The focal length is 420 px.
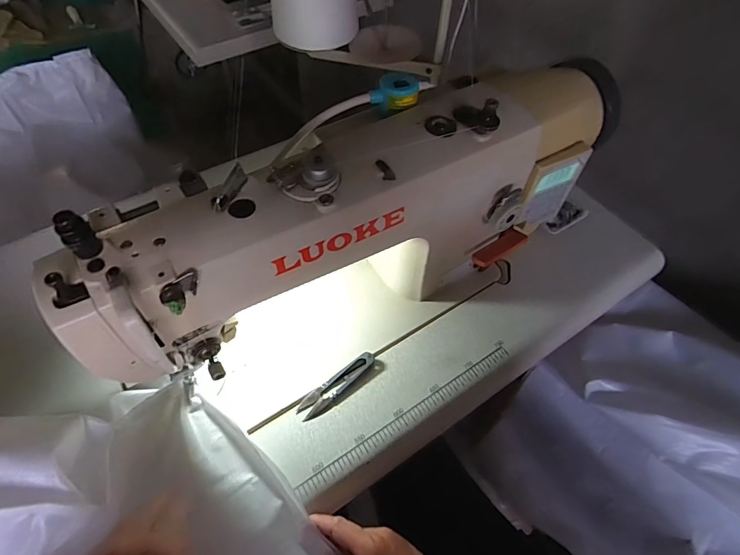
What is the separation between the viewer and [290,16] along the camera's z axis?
2.313 feet

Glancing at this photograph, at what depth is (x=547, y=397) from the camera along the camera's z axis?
695mm

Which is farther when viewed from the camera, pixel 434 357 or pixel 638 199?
pixel 638 199

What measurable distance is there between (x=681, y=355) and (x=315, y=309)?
64.1cm

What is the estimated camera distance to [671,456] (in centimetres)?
59.6

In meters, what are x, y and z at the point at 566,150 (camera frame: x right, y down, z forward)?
(0.221, -0.143, 0.473)

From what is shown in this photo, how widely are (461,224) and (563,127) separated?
0.542 feet

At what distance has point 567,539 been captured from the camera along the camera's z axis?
0.677 metres

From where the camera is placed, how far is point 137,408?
1.439 feet

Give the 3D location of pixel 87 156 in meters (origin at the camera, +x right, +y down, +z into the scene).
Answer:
(-0.935, -0.401, 1.388)

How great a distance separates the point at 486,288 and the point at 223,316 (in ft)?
1.167

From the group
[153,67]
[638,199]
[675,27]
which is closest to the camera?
[675,27]

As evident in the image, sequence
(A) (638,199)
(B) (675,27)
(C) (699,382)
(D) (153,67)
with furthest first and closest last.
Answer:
(D) (153,67)
(A) (638,199)
(C) (699,382)
(B) (675,27)

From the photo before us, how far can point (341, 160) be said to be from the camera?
364 millimetres

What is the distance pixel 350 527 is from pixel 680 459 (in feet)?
1.651

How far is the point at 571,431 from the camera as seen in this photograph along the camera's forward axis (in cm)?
67.5

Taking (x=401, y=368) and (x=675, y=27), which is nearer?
(x=401, y=368)

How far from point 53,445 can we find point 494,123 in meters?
0.483

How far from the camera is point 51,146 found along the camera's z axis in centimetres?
134.4

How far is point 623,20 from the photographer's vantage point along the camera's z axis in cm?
70.5

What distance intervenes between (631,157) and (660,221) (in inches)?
7.18

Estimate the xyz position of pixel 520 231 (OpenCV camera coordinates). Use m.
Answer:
(0.193, -0.059, 0.539)

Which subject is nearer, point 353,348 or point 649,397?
point 353,348
